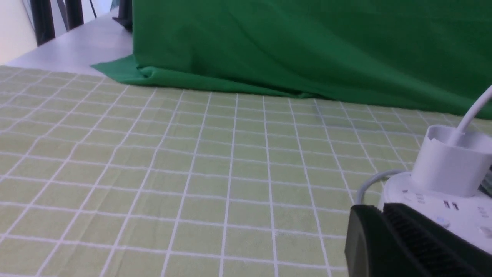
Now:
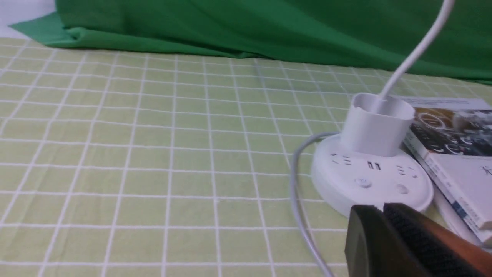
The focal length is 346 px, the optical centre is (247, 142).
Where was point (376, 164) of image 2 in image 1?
[454, 204]
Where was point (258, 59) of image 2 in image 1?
[318, 98]
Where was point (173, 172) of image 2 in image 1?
[230, 201]
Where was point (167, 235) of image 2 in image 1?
[222, 265]
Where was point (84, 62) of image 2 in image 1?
[153, 98]
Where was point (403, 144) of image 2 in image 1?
[482, 186]
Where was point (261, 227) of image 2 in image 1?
[325, 266]
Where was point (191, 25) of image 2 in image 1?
[253, 66]
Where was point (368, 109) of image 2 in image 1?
[444, 142]
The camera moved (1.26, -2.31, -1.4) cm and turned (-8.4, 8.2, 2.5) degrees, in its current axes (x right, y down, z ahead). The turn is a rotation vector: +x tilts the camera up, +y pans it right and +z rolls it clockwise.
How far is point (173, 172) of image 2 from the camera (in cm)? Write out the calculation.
In image 1: (230, 201)
Lens distortion: small
With the camera's turn undone = (230, 201) rotated by (8.4, -8.2, -2.5) degrees = (182, 152)
Disparity in y = 152 − 172 = -20 px
Pixels from centre = 152 − 142 = 10 px
Depth = (focal length × move down − pixels from centre × move ahead) / disparity = (346 × (-2.31) − 10 × (-1.4)) / (-20) = (-799.26 − (-14)) / (-20) = -785.26 / (-20) = 39.3 cm
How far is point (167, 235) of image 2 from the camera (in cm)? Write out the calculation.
In image 1: (222, 265)
Lens distortion: small
With the camera's turn undone = (222, 265) rotated by (8.4, -8.2, -2.5) degrees = (178, 214)
Disparity in y = 214 − 235 = -21 px
Pixels from centre = 214 − 142 = 72 px
Depth = (focal length × move down − pixels from centre × move ahead) / disparity = (346 × (-2.31) − 72 × (-1.4)) / (-21) = (-799.26 − (-100.8)) / (-21) = -698.46 / (-21) = 33.3 cm
